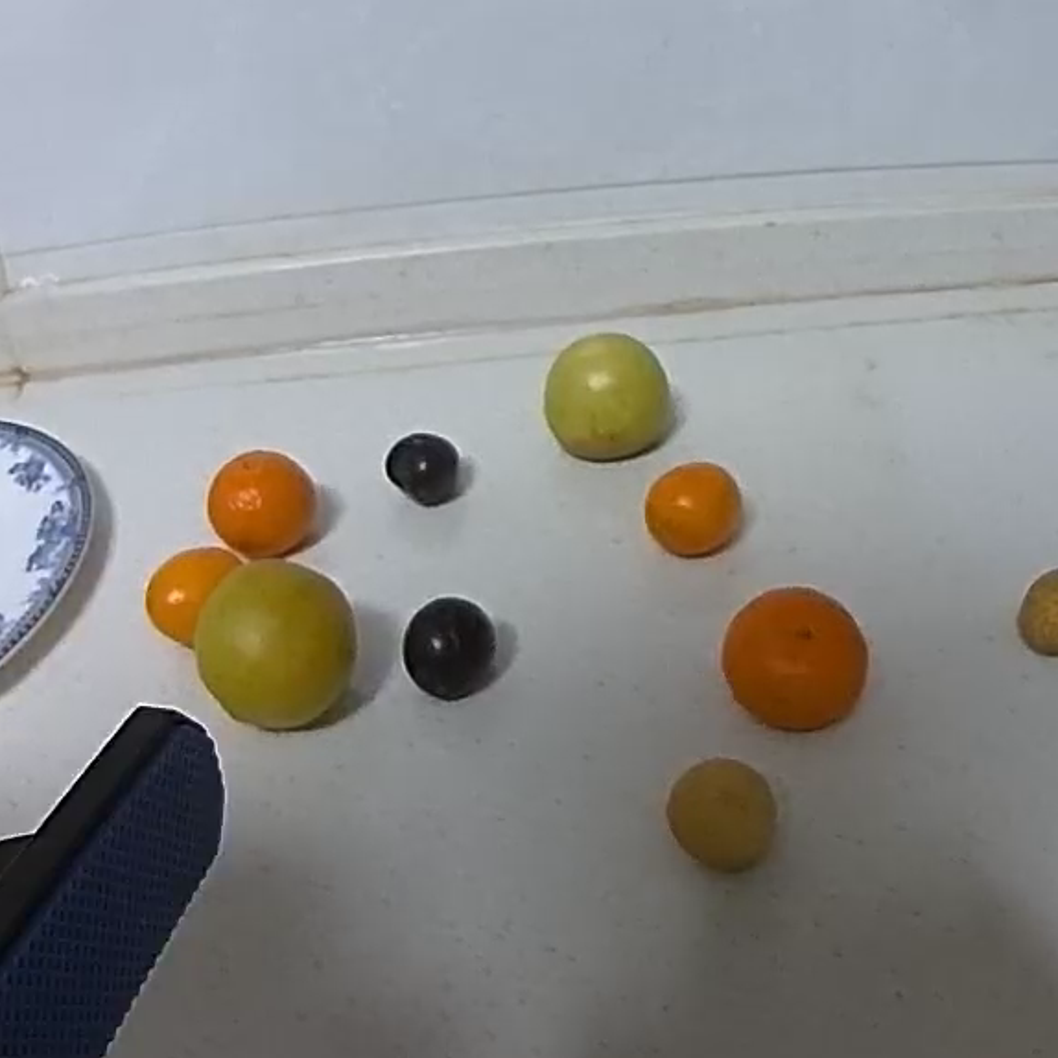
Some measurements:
I'm curious, is the small orange at (x=791, y=658) wider than 3.2 inches? Return a boolean.
Answer: False
For horizontal centring in the photo, must the small orange at (x=791, y=658) travel left or right?
Answer: left
